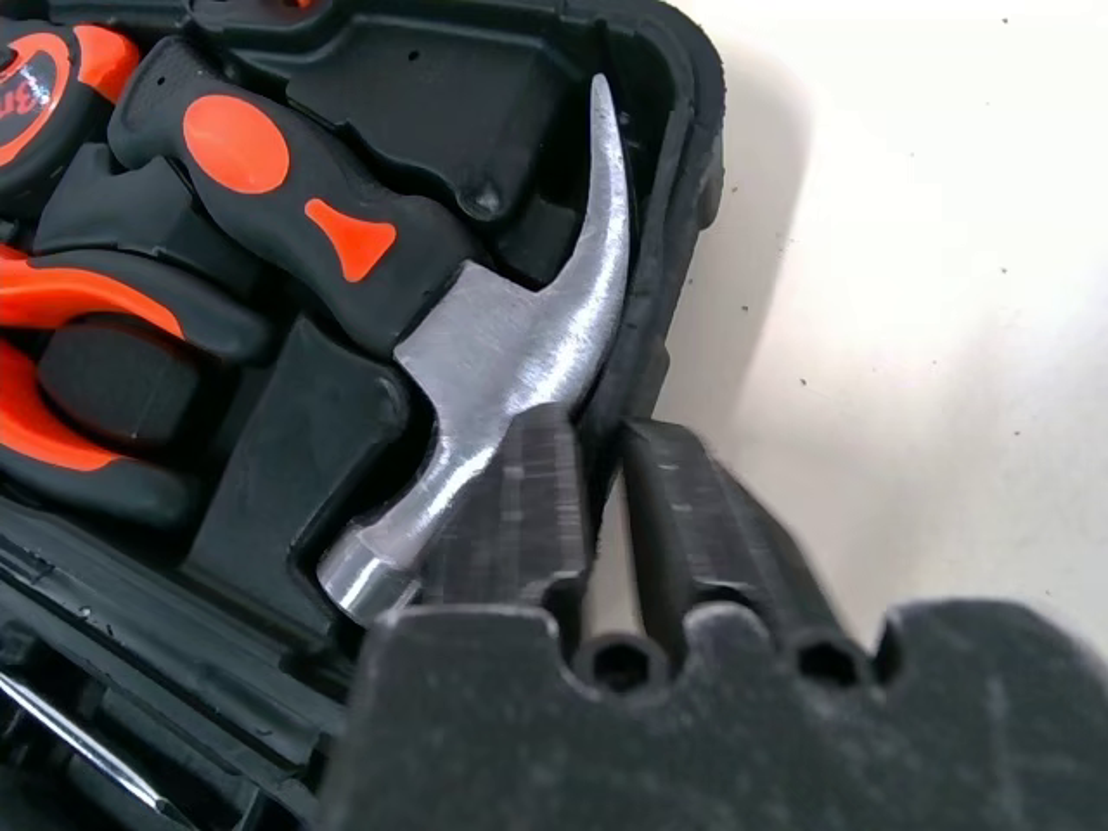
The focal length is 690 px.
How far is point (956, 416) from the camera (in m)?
0.11
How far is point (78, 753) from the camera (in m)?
0.13
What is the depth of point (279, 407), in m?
0.12
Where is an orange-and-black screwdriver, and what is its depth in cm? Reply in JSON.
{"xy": [279, 182], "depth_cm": 12.4}
